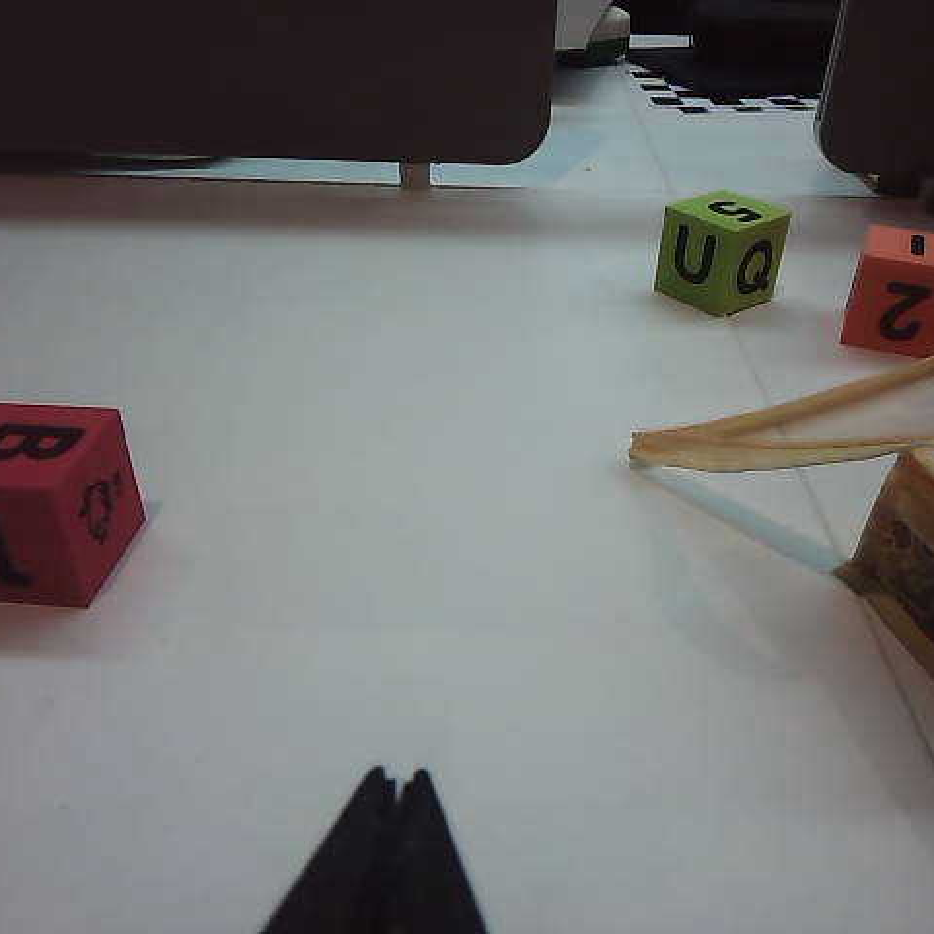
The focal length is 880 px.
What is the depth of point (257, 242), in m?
0.589
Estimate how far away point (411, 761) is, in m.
0.257
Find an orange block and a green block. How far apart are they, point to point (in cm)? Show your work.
Orange block: at (913, 271), depth ≈ 45.5 cm
Green block: at (722, 238), depth ≈ 48.8 cm
Offset in the image plane ≈ 9.2 cm
Depth offset = 48.8 − 45.5 = 3.3 cm
Straight-line distance = √(offset in the image plane² + depth offset²) = √(9.2² + 3.3²) = 9.8 cm
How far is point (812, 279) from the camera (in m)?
0.558
